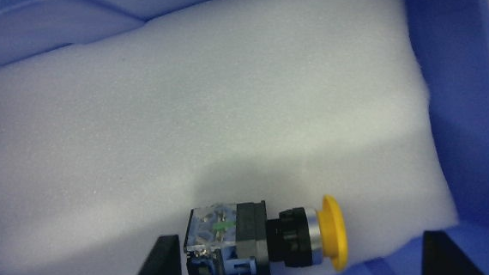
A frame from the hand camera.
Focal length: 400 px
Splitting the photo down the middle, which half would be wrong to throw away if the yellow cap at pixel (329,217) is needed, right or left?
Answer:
right
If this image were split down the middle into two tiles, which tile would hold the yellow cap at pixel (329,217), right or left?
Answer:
right
